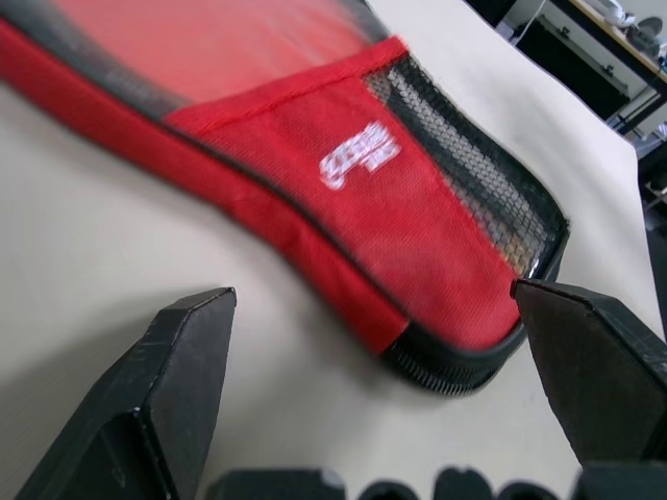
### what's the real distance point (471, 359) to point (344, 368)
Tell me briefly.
Straight-line distance, point (471, 359) to point (344, 368): 1.5 in.

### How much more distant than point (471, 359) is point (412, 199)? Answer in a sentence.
Point (412, 199) sits deeper in the scene than point (471, 359), by 1.1 in.

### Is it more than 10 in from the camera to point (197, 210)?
Nope

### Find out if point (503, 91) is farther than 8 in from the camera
Yep

